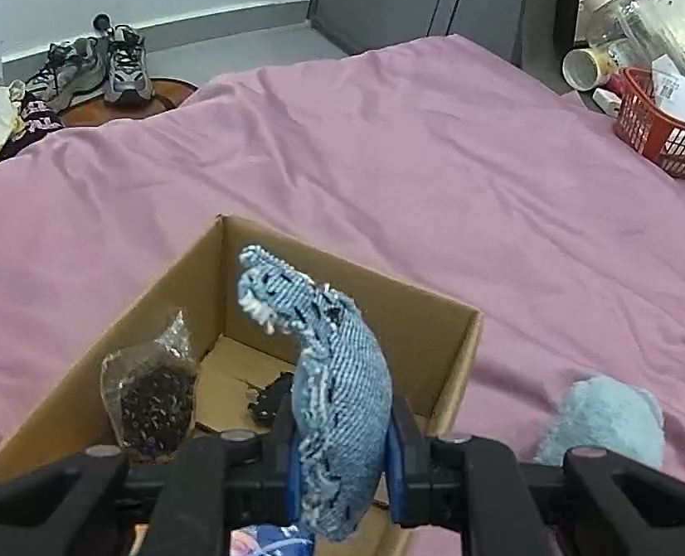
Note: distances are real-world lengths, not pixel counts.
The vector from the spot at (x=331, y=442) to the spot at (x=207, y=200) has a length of 35.7 cm.
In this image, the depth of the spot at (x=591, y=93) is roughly 80.1 cm.
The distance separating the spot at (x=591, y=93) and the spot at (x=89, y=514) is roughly 87.6 cm.
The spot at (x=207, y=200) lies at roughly 45.3 cm from the camera.
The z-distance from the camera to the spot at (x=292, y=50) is 160.3 cm.
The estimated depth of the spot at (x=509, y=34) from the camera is 124.7 cm.
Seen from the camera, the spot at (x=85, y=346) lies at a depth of 35.5 cm.
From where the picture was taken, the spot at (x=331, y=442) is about 12.2 cm away.
